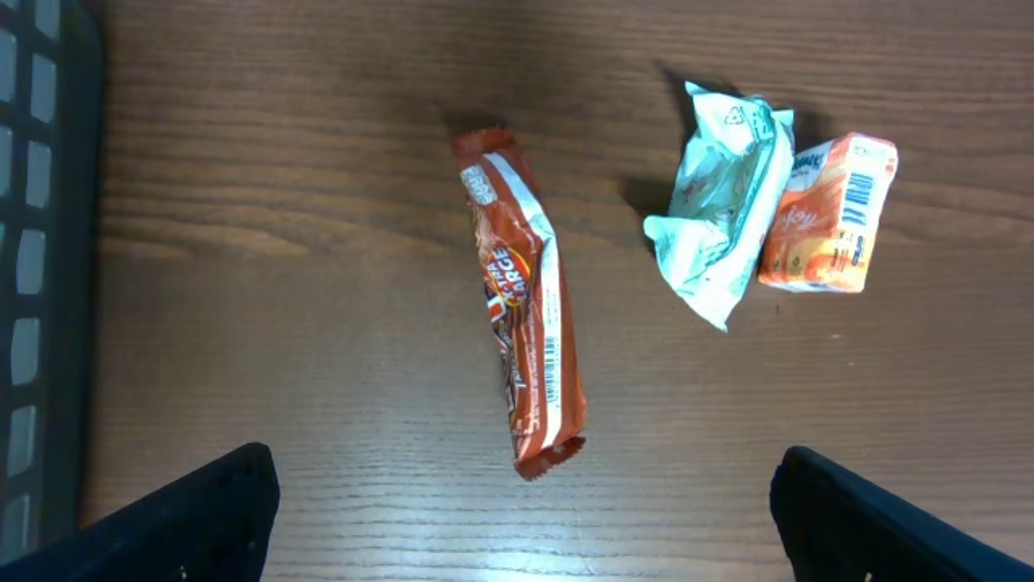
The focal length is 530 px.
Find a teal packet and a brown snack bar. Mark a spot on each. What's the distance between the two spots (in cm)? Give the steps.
Teal packet: at (737, 159), depth ≈ 25.6 cm
Brown snack bar: at (519, 253), depth ≈ 25.6 cm
Offset in the image plane ≈ 11.6 cm
Depth offset = 25.6 - 25.6 = 0.0 cm
Straight-line distance = √(offset in the image plane² + depth offset²) = √(11.6² + 0.0²) = 11.6 cm
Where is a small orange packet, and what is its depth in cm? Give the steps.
Location: (816, 256)
Edge pixels: (807, 290), (851, 133)
Size in pixels = √((851 - 807)² + (290 - 133)²) = 163 px
True size ≈ 7.7 cm
Distance = focal length × true size / size in pixels = 530 × 7.7 / 163 = 25.0 cm
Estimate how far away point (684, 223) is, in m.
0.249
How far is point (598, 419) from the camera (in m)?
0.285
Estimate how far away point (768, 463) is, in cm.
29.3
